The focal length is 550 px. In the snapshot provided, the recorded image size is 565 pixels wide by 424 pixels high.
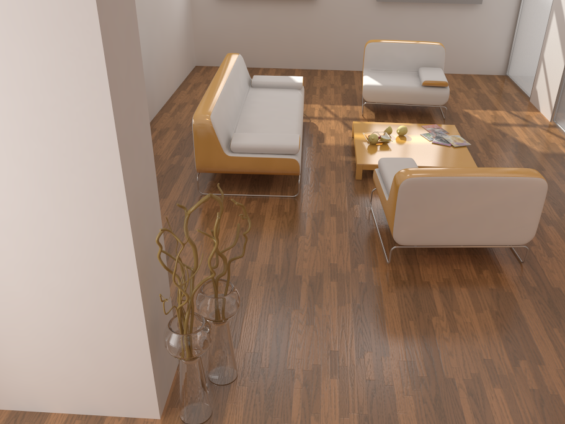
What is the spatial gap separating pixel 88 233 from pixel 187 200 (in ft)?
7.51

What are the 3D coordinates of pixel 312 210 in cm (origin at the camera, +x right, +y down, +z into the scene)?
(23, -1, 420)

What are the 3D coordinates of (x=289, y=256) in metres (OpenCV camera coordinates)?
(0.05, 0.29, 3.67)

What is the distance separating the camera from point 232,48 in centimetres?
758

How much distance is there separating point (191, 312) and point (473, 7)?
20.9ft

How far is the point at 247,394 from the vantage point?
104 inches

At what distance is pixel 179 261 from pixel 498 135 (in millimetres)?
4364

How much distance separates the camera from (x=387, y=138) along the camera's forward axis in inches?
193

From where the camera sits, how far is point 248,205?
168 inches

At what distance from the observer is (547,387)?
2688mm

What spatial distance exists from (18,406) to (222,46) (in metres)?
5.95

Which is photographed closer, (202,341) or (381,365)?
(202,341)

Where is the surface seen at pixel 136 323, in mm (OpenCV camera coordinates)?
(-593, 450, 2243)

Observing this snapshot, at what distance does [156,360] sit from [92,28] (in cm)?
142

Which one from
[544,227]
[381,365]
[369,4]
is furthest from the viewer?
[369,4]

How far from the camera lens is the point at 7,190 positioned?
1.98m

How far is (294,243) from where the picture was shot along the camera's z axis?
12.5 ft

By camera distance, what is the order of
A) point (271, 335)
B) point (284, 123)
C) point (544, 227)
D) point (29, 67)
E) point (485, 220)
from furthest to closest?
point (284, 123) > point (544, 227) > point (485, 220) > point (271, 335) > point (29, 67)

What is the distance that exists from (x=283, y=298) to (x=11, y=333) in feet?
4.87

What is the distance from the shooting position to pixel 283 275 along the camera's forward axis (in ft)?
11.4

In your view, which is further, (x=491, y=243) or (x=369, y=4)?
(x=369, y=4)

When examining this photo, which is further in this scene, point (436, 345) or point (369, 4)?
point (369, 4)

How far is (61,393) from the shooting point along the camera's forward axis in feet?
8.16
